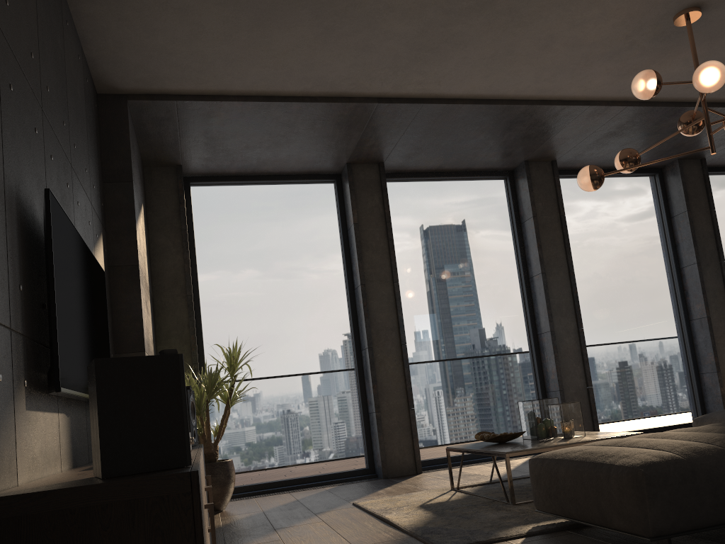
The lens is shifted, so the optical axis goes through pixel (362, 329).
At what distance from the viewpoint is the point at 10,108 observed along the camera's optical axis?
2.11 meters

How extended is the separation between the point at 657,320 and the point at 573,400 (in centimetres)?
158

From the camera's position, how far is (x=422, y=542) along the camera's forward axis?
2.96 meters

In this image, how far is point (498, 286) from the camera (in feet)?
21.5

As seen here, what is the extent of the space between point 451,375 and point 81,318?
4239mm

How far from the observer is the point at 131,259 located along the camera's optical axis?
4293 mm

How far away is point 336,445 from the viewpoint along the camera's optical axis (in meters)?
5.91

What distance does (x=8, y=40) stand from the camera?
217cm

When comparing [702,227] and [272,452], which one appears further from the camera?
[702,227]

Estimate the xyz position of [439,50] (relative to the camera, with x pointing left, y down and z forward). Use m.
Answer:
(-0.54, -1.94, 4.37)

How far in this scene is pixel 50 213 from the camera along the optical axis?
2198 mm

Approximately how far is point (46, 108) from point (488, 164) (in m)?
4.74

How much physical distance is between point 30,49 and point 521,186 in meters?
5.13

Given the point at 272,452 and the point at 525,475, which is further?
the point at 272,452

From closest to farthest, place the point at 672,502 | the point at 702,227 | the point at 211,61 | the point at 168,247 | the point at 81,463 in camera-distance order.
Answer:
the point at 672,502 → the point at 81,463 → the point at 211,61 → the point at 168,247 → the point at 702,227

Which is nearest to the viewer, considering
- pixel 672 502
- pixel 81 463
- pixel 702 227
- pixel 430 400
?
pixel 672 502

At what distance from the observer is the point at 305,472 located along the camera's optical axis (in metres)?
5.80

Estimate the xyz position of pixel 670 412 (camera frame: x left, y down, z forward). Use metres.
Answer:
(-3.36, 0.91, 6.84)

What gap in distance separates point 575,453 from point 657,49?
3503 mm

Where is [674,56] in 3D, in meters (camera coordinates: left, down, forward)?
(-2.40, -2.10, 4.82)

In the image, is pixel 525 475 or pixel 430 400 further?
pixel 430 400

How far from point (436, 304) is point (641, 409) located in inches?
100

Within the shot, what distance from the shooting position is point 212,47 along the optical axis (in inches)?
158
